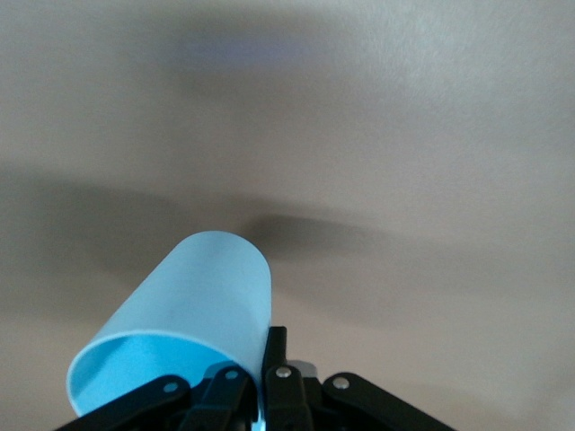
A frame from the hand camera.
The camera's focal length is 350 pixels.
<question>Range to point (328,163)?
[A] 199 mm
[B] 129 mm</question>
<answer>[A]</answer>
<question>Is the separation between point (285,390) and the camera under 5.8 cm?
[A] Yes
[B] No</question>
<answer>[B]</answer>
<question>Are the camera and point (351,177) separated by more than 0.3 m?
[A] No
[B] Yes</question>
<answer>[A]</answer>
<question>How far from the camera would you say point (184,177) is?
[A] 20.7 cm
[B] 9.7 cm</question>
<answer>[A]</answer>
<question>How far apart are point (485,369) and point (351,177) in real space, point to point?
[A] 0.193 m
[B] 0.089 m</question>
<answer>[A]</answer>
